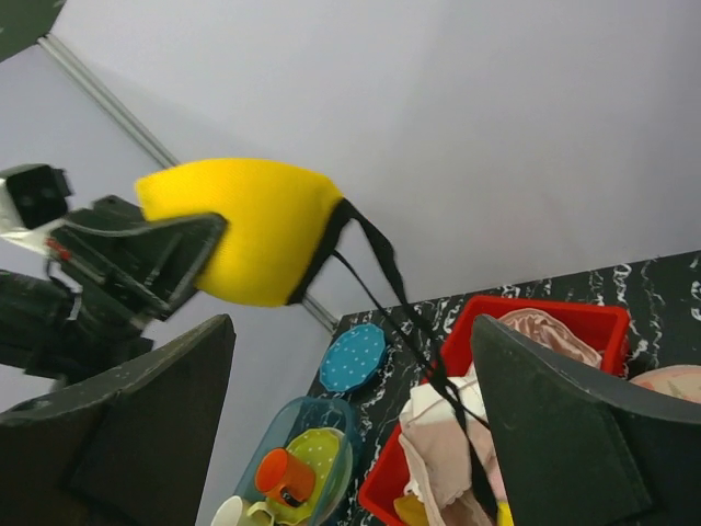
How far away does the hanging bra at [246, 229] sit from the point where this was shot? 29.0 centimetres
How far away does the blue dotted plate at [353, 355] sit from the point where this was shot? 108.2 centimetres
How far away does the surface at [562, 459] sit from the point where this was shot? 8.4 centimetres
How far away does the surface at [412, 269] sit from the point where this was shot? 100.3 centimetres
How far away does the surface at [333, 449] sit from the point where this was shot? 87.5 centimetres
